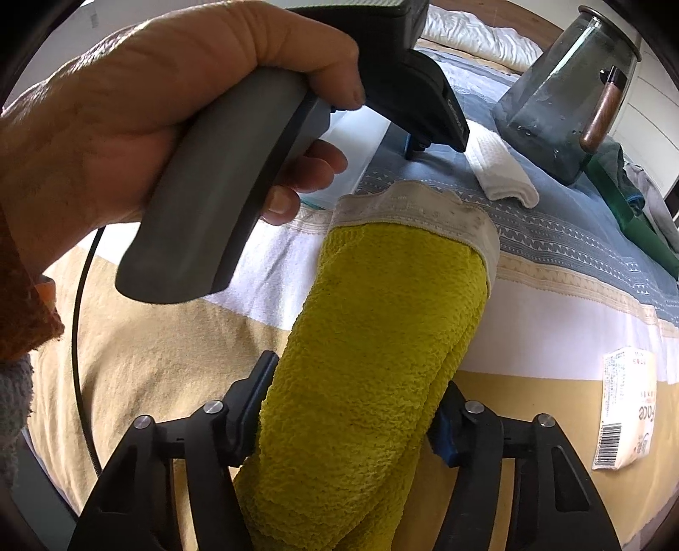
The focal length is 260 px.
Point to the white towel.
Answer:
[504,173]

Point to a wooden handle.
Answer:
(599, 118)

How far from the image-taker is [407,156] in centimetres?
18.1

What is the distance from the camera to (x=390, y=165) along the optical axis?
0.174 m

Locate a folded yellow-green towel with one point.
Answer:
(382, 331)

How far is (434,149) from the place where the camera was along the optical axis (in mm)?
190

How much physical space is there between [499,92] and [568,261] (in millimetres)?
452

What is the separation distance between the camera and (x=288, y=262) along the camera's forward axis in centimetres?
13.4

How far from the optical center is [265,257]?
0.445 feet

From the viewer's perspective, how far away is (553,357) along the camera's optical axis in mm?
112

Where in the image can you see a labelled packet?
(624, 411)

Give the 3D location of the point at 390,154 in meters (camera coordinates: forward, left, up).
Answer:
(0.181, -0.036, 0.105)

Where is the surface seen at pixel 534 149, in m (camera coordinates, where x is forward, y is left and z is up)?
(0.227, -0.239, 0.177)

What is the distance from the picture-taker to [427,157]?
18.3 centimetres

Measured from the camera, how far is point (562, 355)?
11.1 centimetres
